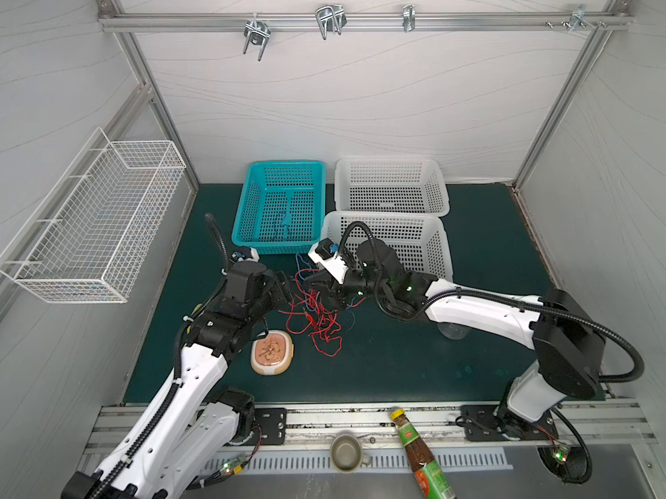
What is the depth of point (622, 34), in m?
0.828
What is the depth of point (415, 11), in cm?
78.1
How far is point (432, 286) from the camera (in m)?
0.601
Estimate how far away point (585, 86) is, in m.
0.952
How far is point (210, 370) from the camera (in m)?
0.495
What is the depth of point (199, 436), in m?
0.554
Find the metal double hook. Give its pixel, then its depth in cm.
(330, 18), 77.9 cm
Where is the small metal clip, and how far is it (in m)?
(409, 20), 0.803 m
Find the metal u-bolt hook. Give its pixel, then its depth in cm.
(258, 32), 83.2 cm
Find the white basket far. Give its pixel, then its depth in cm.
(411, 186), 123.3 cm
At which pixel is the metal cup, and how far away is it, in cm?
(347, 456), 71.2 cm
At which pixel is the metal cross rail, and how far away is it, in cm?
(107, 22), 78.9 cm
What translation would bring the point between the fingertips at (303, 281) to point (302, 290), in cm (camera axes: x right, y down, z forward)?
-1.1, 3.7, 7.0
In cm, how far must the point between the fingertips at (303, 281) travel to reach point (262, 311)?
12.8
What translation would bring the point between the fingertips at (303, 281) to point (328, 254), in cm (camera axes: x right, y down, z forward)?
6.0, -7.1, -9.8
